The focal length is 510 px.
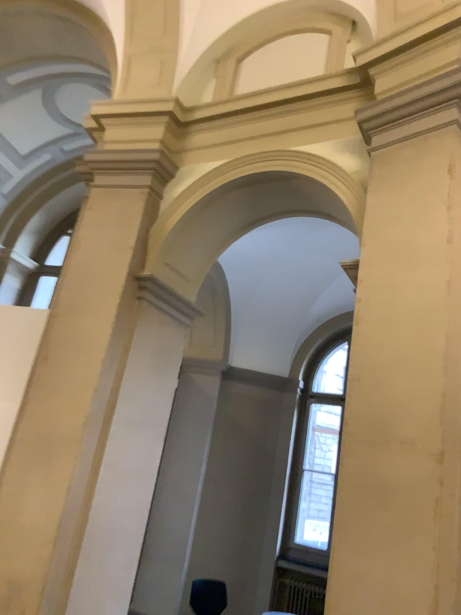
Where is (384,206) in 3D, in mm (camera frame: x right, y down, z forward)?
(927, -603, 3127)

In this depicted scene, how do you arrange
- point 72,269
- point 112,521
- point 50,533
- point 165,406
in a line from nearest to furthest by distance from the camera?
point 50,533
point 112,521
point 72,269
point 165,406

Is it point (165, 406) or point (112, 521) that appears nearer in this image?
point (112, 521)

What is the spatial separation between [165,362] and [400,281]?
7.51 ft

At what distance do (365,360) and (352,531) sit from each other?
878 millimetres

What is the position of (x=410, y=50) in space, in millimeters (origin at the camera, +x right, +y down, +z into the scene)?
(1178, -1680, 3387)

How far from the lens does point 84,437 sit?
3.65 m

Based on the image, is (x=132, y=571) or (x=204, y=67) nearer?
(x=132, y=571)

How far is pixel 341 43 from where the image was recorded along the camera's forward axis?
4.07m

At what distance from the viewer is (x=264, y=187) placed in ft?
13.9

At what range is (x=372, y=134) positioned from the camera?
3357mm

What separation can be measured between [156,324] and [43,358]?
94 centimetres

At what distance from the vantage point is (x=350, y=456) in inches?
106

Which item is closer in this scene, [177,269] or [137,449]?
[137,449]

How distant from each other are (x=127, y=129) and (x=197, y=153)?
694 mm

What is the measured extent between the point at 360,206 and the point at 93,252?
213 centimetres

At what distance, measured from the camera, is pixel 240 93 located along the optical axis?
432 cm

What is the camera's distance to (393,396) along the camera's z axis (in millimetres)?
2635

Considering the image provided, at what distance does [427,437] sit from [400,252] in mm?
1045

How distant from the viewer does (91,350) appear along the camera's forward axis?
3846mm

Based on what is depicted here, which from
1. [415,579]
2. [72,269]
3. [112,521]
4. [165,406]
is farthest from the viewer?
[165,406]

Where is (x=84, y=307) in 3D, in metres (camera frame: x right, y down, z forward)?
(-1.15, 0.01, 4.00)

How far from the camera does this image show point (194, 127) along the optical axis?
4461 mm
